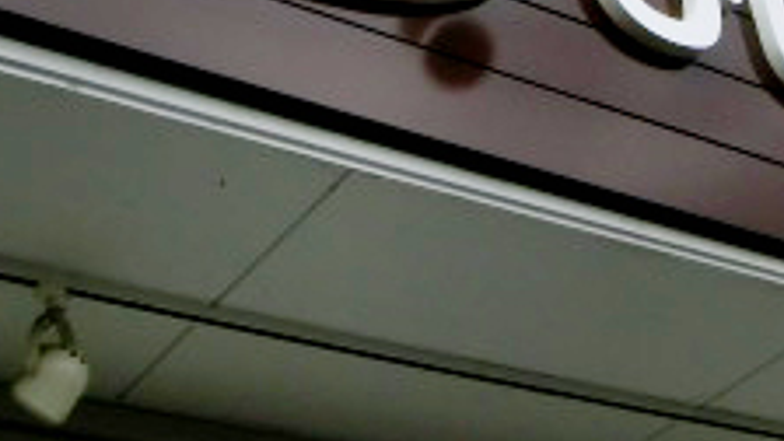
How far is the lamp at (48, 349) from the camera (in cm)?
203.1
